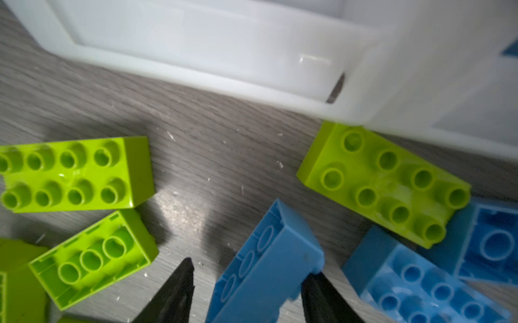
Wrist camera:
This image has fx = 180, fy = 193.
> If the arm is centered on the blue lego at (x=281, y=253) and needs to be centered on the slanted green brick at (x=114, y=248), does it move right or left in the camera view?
left
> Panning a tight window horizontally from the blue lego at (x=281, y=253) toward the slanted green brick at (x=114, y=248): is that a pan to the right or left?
left
